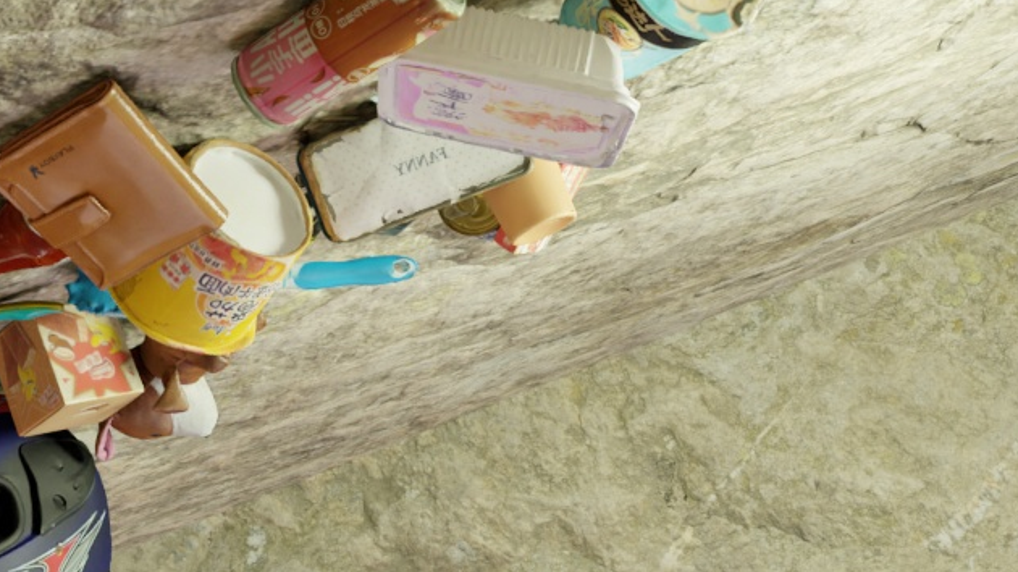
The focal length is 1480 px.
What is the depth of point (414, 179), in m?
1.117
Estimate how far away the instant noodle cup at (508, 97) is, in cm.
102.0
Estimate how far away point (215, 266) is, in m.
1.045
